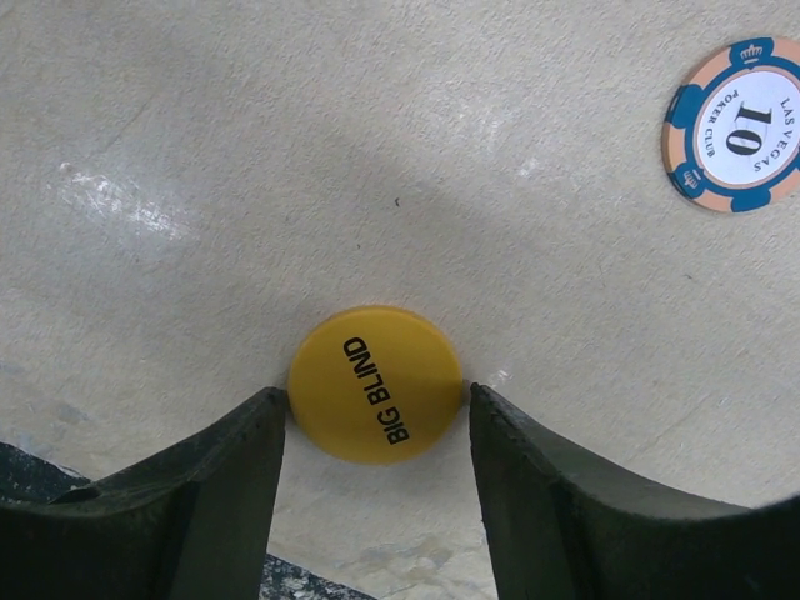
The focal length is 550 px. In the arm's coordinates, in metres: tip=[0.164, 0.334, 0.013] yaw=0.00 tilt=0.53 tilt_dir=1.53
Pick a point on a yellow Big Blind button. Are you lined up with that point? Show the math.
Yellow Big Blind button: pixel (376, 375)
Spot straight below the gripper: (375, 403)
Gap right in the picture: about 0.000 m
Gap up in the picture: about 0.009 m
Picture right, in the arm's axes = (cos(yaw), sin(yaw)) = (cos(0.00), sin(0.00)) = (1.000, 0.000)
Picture up, in the arm's axes = (-sin(yaw), cos(yaw)) = (0.000, 1.000)
Move = gap right * picture right + gap up * picture up = 0.000 * (1.000, 0.000) + 0.009 * (0.000, 1.000) = (0.000, 0.009) m
Target = tip + move = (0.164, 0.334) + (0.000, 0.009) = (0.164, 0.343) m
Distance to move = sqrt(0.000^2 + 0.009^2) = 0.009 m
Lined up (within 0.02 m)? 0.009 < 0.02, so yes
